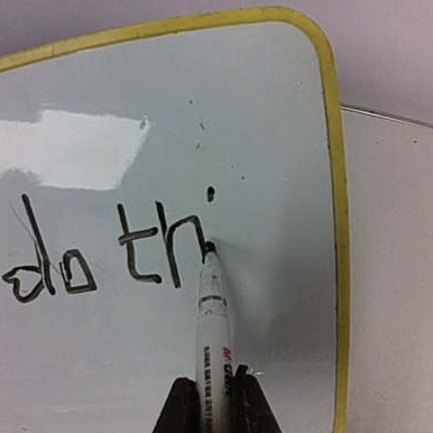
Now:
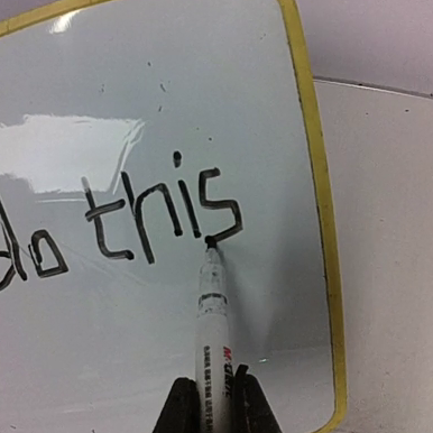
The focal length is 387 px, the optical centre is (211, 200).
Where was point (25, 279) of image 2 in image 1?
[53, 294]
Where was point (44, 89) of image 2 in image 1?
[86, 116]
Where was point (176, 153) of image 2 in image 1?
[210, 188]
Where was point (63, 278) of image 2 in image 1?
[91, 295]
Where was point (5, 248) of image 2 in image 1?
[35, 263]
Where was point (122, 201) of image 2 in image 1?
[155, 229]
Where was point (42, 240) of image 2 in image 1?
[73, 259]
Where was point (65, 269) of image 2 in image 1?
[94, 288]
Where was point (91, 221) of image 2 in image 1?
[123, 245]
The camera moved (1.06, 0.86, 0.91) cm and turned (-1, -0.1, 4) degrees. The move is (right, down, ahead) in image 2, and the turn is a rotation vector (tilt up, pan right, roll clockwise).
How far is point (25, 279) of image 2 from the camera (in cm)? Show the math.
In image 1: (53, 294)
Lens distortion: too large to triangulate
Depth by eye ~ 13.1 cm
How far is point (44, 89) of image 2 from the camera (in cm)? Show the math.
In image 1: (86, 116)
Lens distortion: too large to triangulate
Depth by eye ~ 11.5 cm
